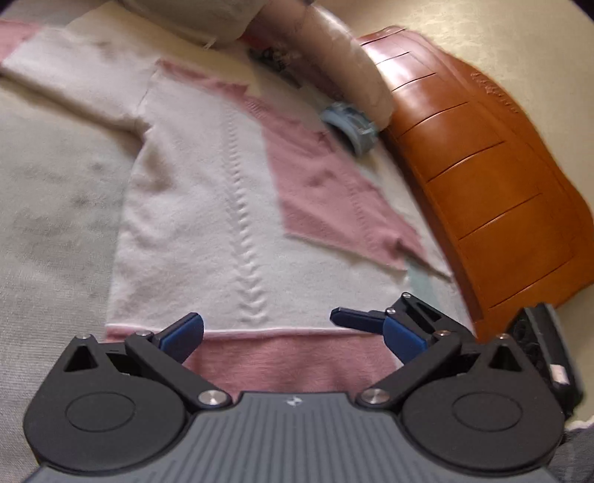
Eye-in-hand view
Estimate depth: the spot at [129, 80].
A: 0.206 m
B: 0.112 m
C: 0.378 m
A
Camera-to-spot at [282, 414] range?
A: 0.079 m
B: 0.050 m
B
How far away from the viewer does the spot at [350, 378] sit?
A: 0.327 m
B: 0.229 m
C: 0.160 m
B
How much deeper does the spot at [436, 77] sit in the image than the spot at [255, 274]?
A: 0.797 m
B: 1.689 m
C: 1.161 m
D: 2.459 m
A
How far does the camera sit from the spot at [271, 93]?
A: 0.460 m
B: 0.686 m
A
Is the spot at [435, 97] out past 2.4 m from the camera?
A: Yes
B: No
B
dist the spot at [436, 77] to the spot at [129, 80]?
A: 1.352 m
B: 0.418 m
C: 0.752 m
A
